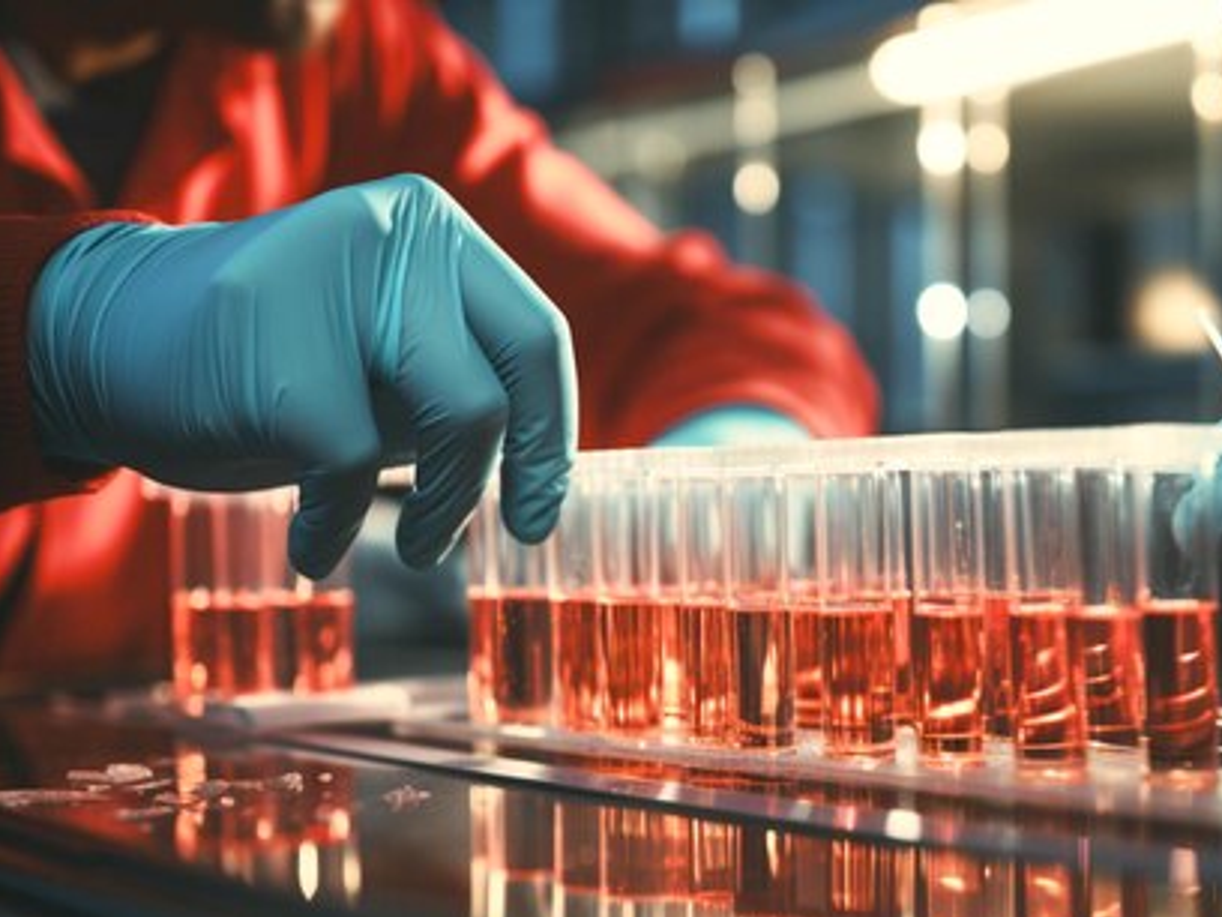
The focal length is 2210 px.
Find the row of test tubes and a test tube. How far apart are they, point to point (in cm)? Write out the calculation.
Row of test tubes: at (870, 600), depth ≈ 62.1 cm
Test tube: at (1178, 612), depth ≈ 59.2 cm
Difference across the image ≈ 8.2 cm
Depth difference = 62.1 - 59.2 = 2.9 cm
Straight-line distance = √(difference across the image² + depth difference²) = √(8.2² + 2.9²) = 8.7 cm
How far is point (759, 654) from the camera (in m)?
0.629
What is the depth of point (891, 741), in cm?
61.7
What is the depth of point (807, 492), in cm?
63.3
